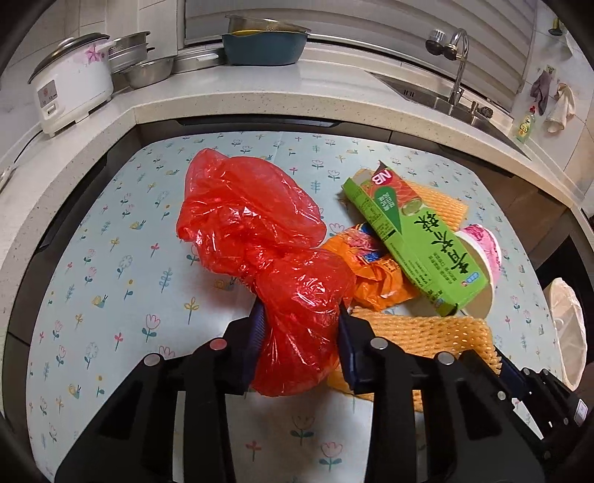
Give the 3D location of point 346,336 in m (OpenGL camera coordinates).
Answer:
(0.019, -0.038, -0.085)

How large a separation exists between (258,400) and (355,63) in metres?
0.990

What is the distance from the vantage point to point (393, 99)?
37.8 centimetres

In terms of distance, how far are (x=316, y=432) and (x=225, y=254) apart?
0.129 metres

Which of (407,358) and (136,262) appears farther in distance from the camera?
(136,262)

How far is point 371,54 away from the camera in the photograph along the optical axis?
63.9 cm

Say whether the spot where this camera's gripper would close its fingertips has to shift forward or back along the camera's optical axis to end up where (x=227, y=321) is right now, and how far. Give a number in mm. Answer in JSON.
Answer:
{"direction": "forward", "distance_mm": 28}

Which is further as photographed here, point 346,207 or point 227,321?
point 346,207

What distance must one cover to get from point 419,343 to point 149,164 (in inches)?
16.03

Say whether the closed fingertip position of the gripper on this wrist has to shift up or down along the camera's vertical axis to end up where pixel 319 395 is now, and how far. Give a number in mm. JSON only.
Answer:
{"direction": "down", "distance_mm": 69}

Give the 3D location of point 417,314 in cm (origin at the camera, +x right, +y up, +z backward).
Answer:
(10.2, -6.3, -16.8)

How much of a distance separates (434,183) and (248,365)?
350 millimetres

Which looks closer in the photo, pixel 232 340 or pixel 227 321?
pixel 232 340

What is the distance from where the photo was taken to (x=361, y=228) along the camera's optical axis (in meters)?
0.209

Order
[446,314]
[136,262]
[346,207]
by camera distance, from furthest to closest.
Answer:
[346,207] > [136,262] > [446,314]

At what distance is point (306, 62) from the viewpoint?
2.023ft

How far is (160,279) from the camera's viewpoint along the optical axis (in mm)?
175

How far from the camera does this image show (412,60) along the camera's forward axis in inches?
25.64

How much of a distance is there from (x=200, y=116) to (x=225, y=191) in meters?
0.336

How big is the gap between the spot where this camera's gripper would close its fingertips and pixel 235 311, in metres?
0.062

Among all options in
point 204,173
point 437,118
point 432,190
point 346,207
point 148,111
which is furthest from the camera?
point 437,118

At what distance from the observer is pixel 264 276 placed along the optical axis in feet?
0.350

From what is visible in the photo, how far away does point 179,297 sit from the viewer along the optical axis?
167 millimetres

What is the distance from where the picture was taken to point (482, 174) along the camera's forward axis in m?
0.410

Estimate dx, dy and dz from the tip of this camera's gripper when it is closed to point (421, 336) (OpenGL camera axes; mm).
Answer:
(86, -31, -1)

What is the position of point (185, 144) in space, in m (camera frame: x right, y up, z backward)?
(-0.191, 0.164, -0.330)

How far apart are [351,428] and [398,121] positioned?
0.432 m
